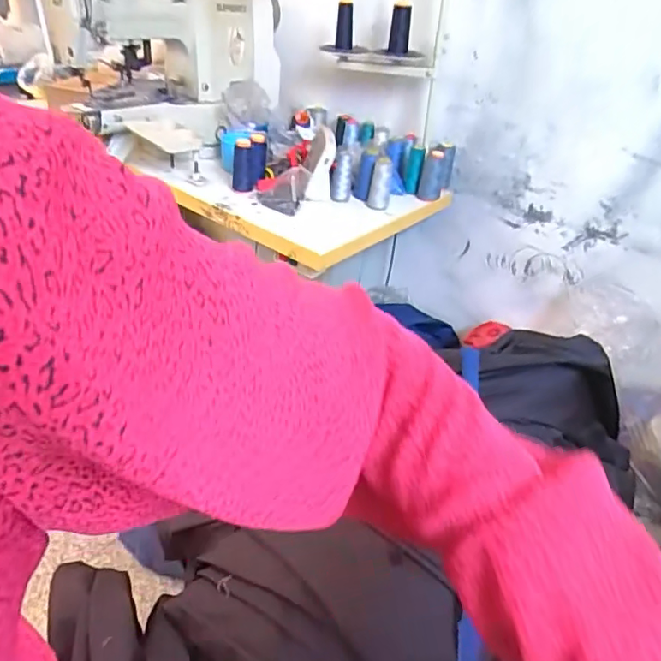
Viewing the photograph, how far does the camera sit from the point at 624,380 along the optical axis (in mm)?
1199

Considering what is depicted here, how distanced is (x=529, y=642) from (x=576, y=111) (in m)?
1.199

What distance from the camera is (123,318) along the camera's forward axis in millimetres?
154

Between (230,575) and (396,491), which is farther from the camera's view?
(230,575)

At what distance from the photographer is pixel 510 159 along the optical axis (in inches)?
47.72

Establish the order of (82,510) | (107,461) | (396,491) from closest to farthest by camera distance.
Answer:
(107,461), (82,510), (396,491)

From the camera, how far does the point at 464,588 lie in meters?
0.241

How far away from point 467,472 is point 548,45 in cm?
121.3

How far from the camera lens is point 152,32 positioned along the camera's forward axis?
1300 mm

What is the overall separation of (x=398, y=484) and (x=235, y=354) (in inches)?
4.52

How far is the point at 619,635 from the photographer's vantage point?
0.683 ft

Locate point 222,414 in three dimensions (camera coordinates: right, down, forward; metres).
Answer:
(-0.041, 0.032, 0.200)

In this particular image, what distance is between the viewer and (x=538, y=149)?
1.202 metres

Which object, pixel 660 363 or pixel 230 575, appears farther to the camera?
pixel 660 363

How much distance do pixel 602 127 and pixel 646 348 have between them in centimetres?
49.0

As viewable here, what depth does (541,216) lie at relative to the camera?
49.33 inches

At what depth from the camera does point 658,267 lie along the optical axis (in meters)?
1.149

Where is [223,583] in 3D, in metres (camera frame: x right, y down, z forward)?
(-0.106, 0.251, 0.530)

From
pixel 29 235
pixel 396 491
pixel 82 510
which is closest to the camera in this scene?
pixel 29 235

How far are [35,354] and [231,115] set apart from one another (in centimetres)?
137.5

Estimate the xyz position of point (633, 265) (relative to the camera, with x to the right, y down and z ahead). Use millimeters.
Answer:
(662, -141, 1170)

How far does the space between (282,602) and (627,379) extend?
101.2cm
